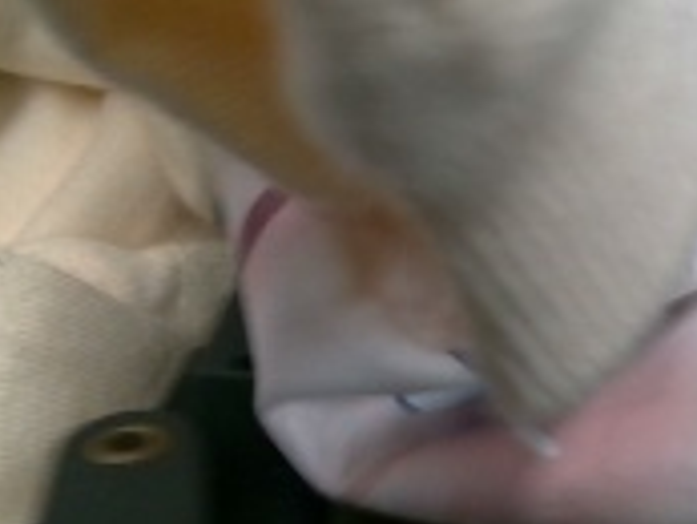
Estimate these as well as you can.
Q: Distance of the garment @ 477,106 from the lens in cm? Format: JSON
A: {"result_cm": 6.3}
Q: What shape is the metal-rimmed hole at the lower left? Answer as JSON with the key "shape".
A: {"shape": "round"}
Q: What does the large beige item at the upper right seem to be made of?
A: It seems to be made of ribbed or knitted fabric.
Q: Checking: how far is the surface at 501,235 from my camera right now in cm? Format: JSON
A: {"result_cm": 6.6}
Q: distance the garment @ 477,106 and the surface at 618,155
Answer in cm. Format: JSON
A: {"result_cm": 1.1}
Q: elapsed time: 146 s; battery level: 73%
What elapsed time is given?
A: The elapsed time given is 146 s.
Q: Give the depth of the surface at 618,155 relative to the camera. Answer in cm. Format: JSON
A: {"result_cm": 6.5}
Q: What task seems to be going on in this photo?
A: It looks like cloth items are being handled or sorted.
